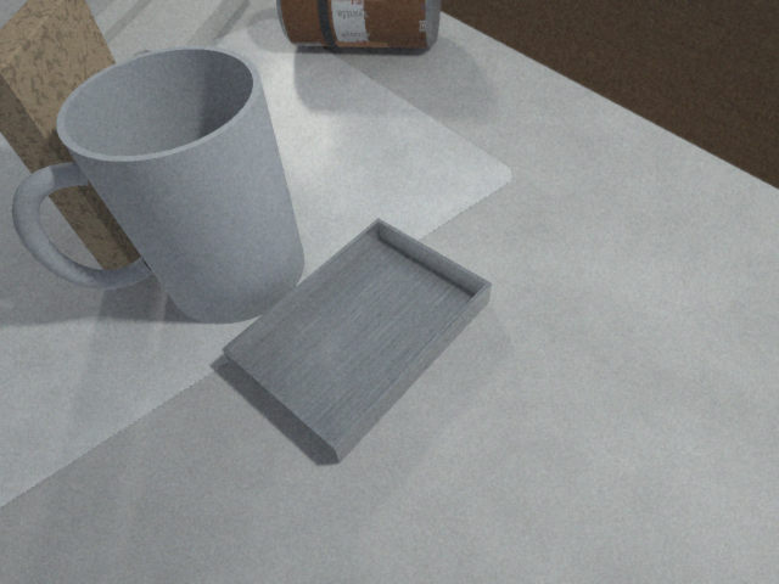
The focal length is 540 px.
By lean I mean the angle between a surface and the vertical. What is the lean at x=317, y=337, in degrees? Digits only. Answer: 90
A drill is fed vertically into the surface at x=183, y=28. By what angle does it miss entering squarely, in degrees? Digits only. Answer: 0
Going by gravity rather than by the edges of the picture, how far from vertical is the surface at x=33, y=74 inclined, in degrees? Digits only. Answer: 0
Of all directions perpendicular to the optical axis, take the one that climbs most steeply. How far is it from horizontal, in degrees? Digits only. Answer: 38
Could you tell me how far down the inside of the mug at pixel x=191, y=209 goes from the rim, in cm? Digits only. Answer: 10.7
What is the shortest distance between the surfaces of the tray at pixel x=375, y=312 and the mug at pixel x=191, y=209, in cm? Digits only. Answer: 0.9
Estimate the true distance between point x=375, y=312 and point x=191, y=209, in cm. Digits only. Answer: 10.4
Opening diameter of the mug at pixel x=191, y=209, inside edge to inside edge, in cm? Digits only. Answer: 7.7
